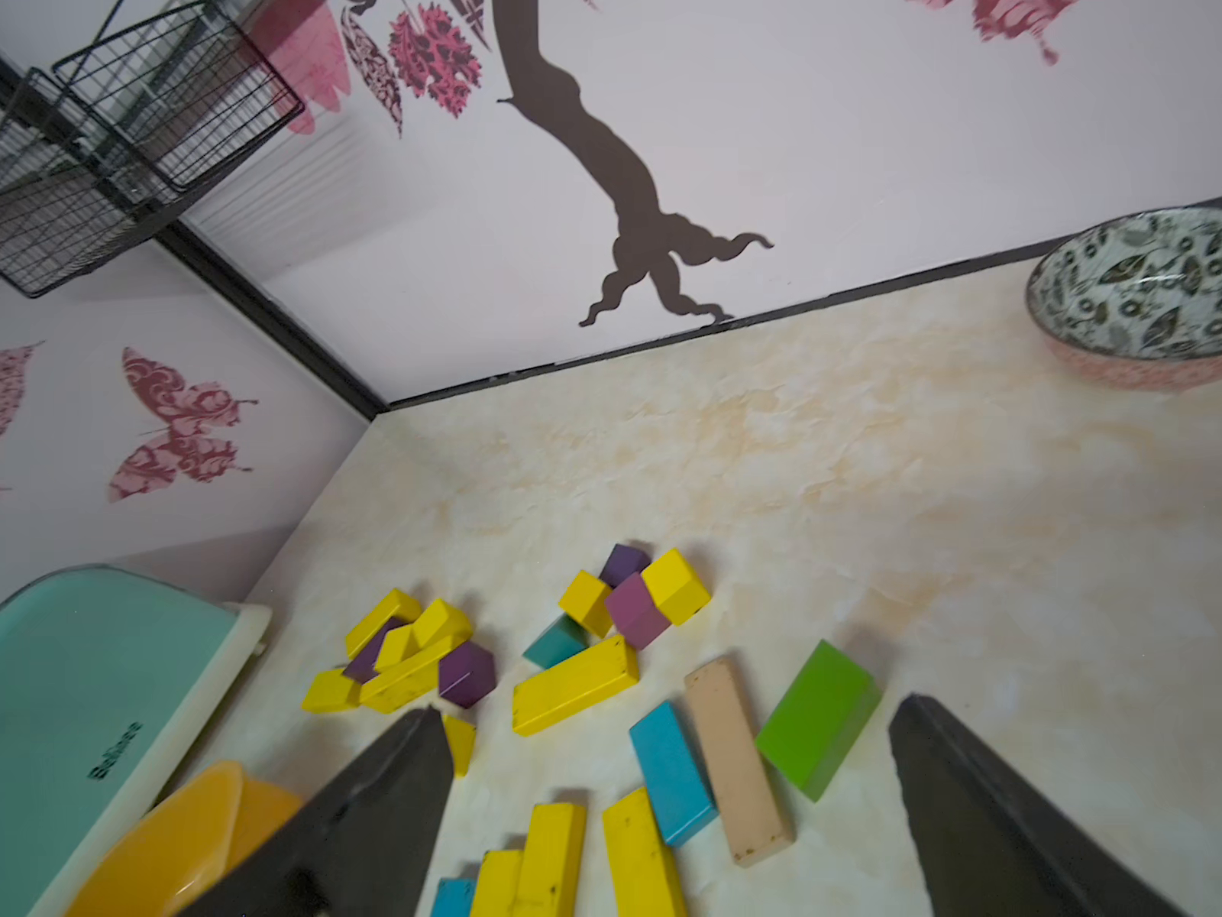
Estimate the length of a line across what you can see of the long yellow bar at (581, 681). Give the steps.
Actual span ~ 9.5 cm
Opposite edges: (512, 719), (636, 653)
Apparent span = sqrt((636 - 512)**2 + (719 - 653)**2) = 140 px
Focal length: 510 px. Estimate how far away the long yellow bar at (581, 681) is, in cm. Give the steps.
Depth = focal length * actual span / apparent span = 510 * 9.5 / 140 = 34.6 cm
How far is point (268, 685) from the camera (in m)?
0.519
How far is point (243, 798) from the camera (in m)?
0.352
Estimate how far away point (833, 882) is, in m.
0.233
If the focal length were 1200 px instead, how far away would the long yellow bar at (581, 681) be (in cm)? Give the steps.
Depth = focal length * actual span / apparent span = 1200 * 9.5 / 140 = 81.4 cm
